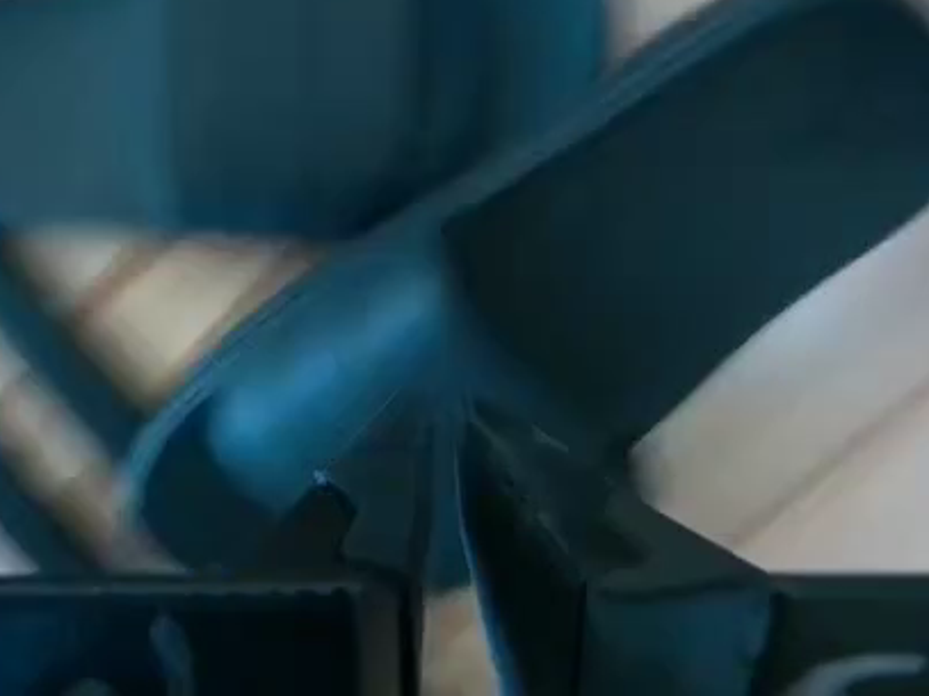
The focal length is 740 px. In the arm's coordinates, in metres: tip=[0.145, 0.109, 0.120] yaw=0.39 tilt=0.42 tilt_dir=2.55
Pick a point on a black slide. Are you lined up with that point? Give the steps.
Black slide: at (596, 265)
Going straight down, the gripper lands at: (508, 351)
Error right in the image ~ 0.025 m
Error up in the image ~ 0.026 m
Image right, in the arm's axes = (cos(yaw), sin(yaw)) = (cos(0.39), sin(0.39)) = (0.925, 0.380)
Image up, in the arm's axes = (-sin(yaw), cos(yaw)) = (-0.380, 0.925)
Move = error right * image right + error up * image up = 0.025 * (0.925, 0.380) + 0.026 * (-0.380, 0.925) = (0.013, 0.034) m
New position = tip + move = (0.145, 0.109) + (0.013, 0.034) = (0.158, 0.143) m
Length of the move = sqrt(0.013**2 + 0.034**2) = 0.036 m
Lined up (within 0.02 m)? 0.036 >= 0.02, so no
